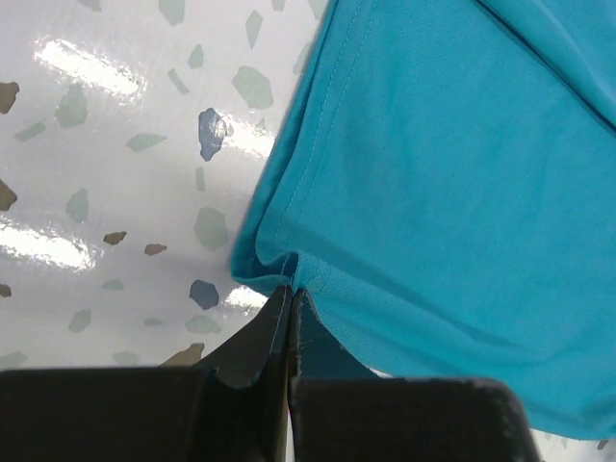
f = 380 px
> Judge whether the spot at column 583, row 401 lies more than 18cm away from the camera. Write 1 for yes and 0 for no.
1
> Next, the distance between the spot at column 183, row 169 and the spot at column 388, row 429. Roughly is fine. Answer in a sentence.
In the real scene, the spot at column 183, row 169 and the spot at column 388, row 429 are separated by 15cm, point to point.
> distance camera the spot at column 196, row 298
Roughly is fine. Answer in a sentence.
The camera sees the spot at column 196, row 298 at a depth of 17cm.
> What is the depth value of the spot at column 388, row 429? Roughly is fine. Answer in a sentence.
From where the picture was taken, the spot at column 388, row 429 is about 3cm away.
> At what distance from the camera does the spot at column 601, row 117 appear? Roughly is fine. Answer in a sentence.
The distance between the lens and the spot at column 601, row 117 is 25cm.
